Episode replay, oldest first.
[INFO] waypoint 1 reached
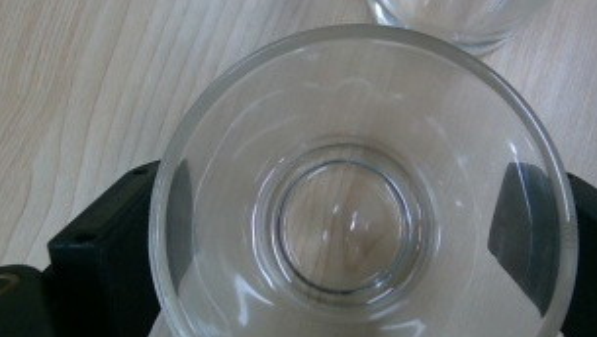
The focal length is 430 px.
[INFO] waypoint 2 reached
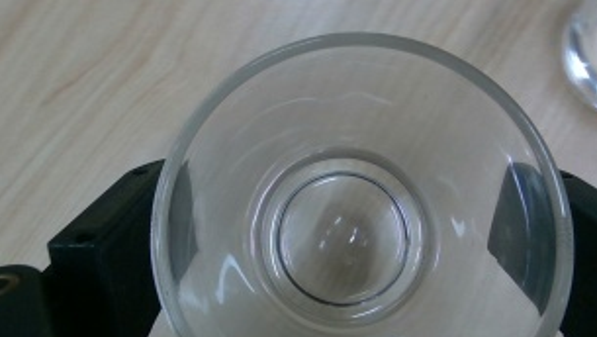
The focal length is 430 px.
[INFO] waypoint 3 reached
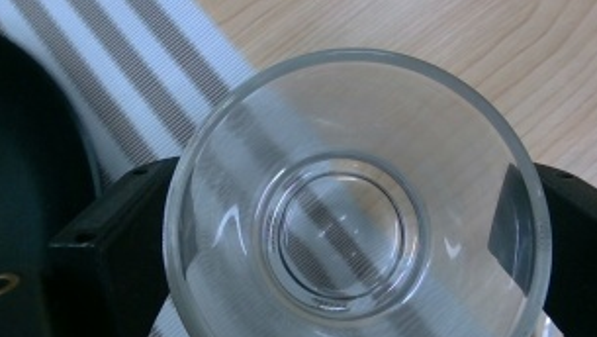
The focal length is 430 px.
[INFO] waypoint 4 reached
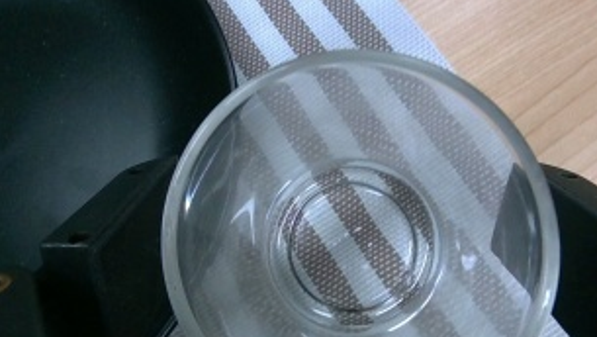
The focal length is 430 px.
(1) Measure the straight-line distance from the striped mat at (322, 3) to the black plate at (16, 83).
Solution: 139mm.
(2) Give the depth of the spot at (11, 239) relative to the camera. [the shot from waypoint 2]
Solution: 200mm.
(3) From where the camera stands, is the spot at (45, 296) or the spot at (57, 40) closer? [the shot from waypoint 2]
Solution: The spot at (45, 296).
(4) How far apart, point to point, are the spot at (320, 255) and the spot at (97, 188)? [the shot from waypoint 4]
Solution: 95mm.
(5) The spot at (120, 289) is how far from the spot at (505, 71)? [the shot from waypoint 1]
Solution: 149mm.
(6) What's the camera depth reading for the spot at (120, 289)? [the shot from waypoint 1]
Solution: 71mm.
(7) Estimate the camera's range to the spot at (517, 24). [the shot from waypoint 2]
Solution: 189mm.
